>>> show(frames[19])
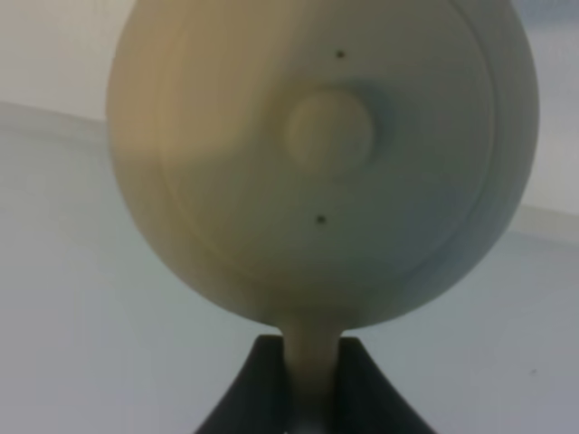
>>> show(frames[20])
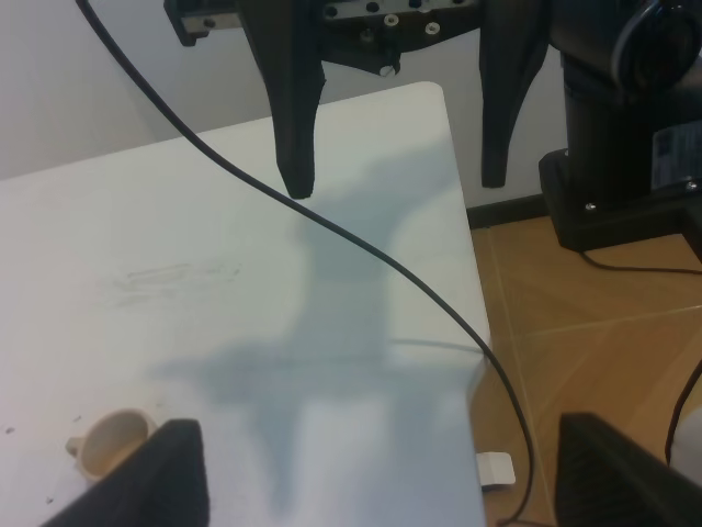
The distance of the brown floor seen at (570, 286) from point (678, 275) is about 21.3cm.
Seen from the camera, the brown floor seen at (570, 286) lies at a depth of 144.9cm.
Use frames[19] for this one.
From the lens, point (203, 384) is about 43.7cm away.
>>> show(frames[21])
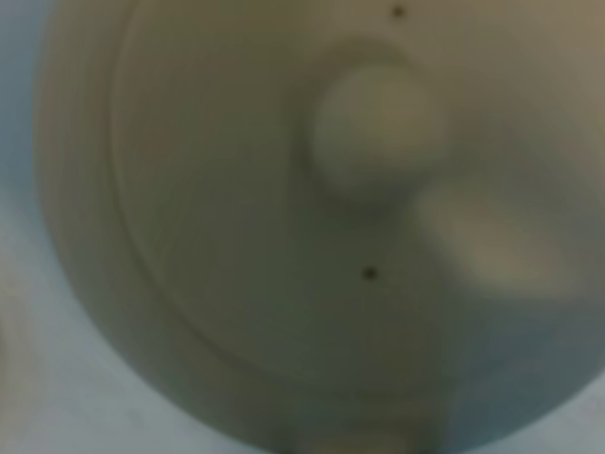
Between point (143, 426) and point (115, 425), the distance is 0.9cm.
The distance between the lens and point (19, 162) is 22.6cm.
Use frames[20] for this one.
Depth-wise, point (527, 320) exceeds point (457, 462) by 101.5cm.
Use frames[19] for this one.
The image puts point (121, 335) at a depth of 45.6cm.
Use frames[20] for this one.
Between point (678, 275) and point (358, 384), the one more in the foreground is point (358, 384).
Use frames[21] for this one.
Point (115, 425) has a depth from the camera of 25.9cm.
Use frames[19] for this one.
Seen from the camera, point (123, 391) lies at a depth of 44.6cm.
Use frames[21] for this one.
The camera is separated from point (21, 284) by 24.3cm.
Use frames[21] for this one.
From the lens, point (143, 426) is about 25.6cm away.
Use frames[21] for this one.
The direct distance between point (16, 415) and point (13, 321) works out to 3.3cm.
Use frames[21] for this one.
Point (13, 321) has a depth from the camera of 24.8cm.
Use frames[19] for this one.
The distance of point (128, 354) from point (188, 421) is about 7.3cm.
